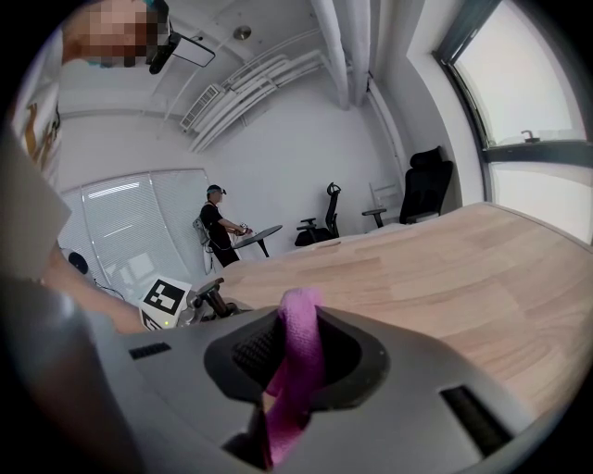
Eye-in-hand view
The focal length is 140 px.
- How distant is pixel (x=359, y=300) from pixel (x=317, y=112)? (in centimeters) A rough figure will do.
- 240 cm
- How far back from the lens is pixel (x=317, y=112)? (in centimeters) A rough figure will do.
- 163 cm
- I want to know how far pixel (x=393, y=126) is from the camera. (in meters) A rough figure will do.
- 1.07 m
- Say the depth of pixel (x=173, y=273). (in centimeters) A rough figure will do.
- 160 cm
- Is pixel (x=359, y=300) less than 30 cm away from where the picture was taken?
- Yes
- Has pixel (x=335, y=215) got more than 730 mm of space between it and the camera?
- Yes
